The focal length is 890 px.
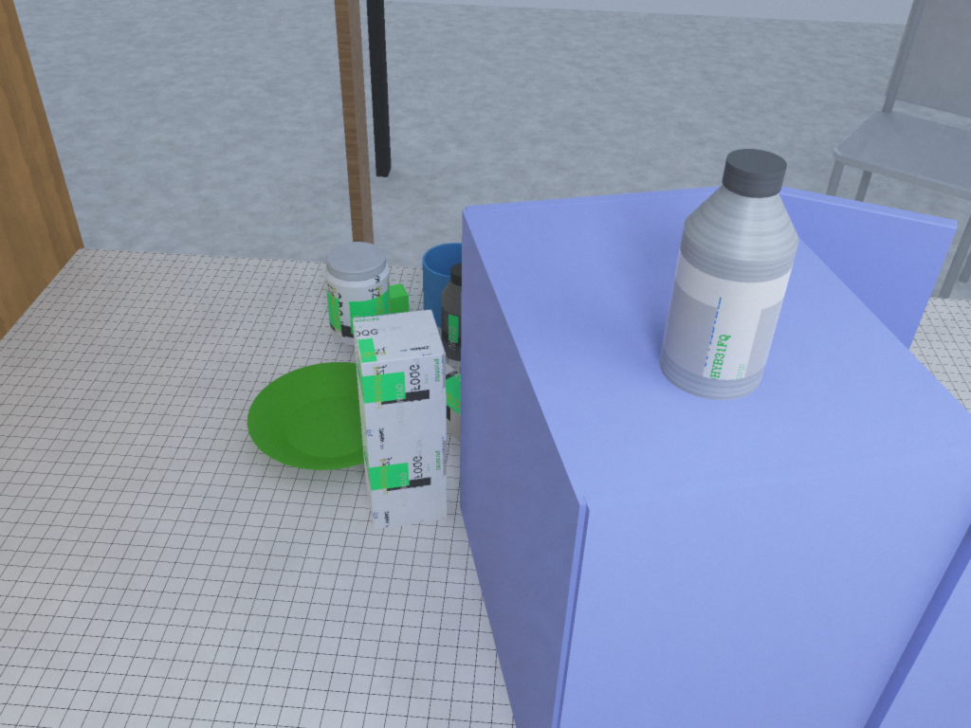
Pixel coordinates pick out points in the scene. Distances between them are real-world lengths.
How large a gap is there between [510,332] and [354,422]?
452 mm

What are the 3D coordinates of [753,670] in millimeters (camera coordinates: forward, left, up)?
(567, -171, -195)

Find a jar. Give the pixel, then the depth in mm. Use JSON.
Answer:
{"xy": [356, 286], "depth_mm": 1030}

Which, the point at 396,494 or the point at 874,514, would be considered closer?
the point at 874,514

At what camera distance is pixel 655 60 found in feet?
14.546

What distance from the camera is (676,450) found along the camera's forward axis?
0.475 meters

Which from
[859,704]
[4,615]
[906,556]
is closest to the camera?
[906,556]

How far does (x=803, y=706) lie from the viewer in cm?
61.0

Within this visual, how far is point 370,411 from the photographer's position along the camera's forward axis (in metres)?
0.766

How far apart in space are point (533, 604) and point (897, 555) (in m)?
0.223

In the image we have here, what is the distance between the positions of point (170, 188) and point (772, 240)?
10.185ft

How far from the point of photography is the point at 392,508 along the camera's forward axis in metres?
0.844

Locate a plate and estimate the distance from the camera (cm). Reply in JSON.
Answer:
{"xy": [310, 418], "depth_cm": 97.7}

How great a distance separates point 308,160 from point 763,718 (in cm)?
312.4

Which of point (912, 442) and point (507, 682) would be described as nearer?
point (912, 442)

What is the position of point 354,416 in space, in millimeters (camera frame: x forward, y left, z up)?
(981, 145, -58)

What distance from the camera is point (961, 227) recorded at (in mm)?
3123

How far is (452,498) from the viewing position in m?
0.893

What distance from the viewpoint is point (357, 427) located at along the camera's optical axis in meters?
0.966
